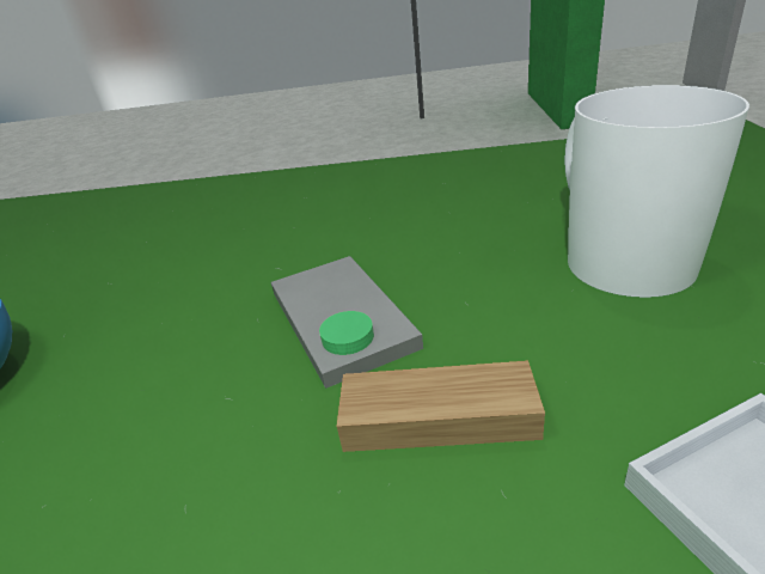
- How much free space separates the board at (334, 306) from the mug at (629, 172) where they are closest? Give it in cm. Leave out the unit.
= 13.4
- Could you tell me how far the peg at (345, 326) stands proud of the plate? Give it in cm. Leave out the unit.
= 0.9
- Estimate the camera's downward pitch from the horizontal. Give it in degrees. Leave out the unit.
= 33
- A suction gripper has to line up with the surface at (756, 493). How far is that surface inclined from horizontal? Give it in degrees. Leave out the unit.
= 0
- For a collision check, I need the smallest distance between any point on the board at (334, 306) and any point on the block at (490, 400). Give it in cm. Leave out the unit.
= 1.6
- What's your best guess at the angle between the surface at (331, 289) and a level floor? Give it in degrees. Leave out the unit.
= 0
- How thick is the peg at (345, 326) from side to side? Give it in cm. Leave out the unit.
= 3.4
